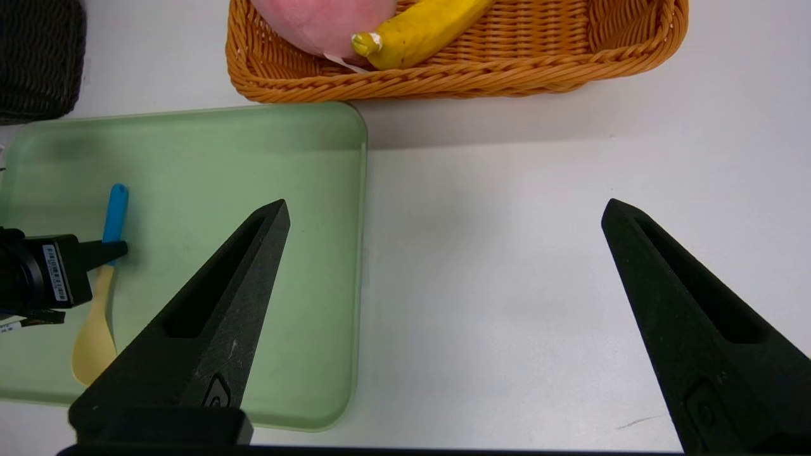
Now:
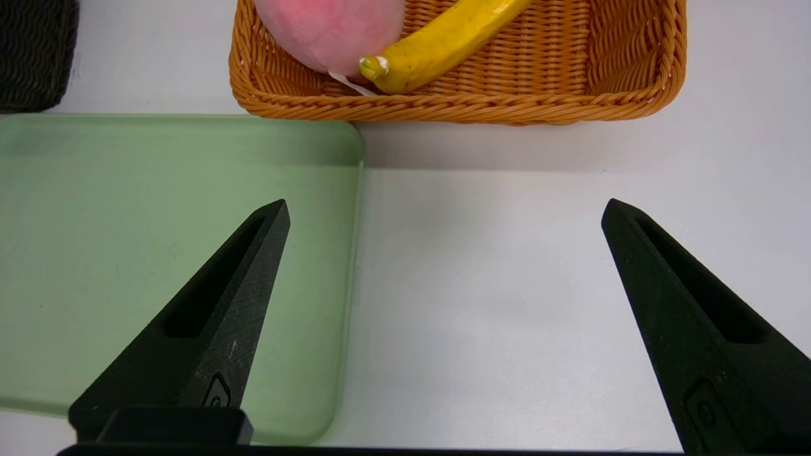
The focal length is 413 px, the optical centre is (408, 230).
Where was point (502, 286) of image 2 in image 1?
[511, 260]
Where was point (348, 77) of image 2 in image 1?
[345, 59]
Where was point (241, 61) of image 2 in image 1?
[237, 49]
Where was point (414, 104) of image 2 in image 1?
[409, 77]
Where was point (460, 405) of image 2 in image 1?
[475, 381]
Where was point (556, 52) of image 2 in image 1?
[555, 18]
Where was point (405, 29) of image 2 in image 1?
[400, 8]
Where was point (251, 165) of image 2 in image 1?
[257, 156]
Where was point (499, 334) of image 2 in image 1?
[511, 308]
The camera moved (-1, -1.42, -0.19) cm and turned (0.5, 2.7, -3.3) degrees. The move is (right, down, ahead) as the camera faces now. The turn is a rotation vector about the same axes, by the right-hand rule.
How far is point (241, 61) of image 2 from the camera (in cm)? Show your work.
Match in image 1: (237, 49)
Lens distortion: small
Corrected for the turn = (237, 49) rotated by (-0.5, -2.7, 3.3) degrees = (225, 39)
Disparity in y = 39 - 61 = -22 px
Pixels from centre = 39 - 230 = -191 px
Depth = (focal length × move down - pixels from centre × move ahead) / disparity = (413 × (-1.42) - (-191) × (-0.19)) / (-22) = (-586.46 - 36.29) / (-22) = -622.75 / (-22) = 28.3 cm
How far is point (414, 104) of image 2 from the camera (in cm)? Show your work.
Match in image 1: (409, 77)
Lens distortion: small
Corrected for the turn = (409, 77) rotated by (-0.5, -2.7, 3.3) degrees = (398, 81)
Disparity in y = 81 - 104 = -23 px
Pixels from centre = 81 - 230 = -149 px
Depth = (focal length × move down - pixels from centre × move ahead) / disparity = (413 × (-1.42) - (-149) × (-0.19)) / (-23) = (-586.46 - 28.31) / (-23) = -614.77 / (-23) = 26.7 cm
